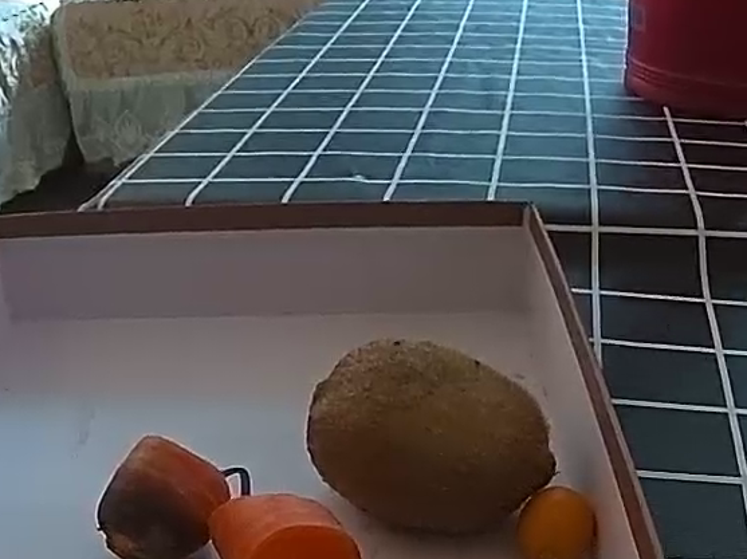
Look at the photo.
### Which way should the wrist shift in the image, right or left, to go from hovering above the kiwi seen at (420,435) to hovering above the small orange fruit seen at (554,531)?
right

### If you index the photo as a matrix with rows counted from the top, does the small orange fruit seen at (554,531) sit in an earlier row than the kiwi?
no

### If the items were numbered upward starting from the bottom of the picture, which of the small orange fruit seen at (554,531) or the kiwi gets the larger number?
the kiwi

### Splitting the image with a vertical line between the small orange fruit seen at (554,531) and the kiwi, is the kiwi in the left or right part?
left

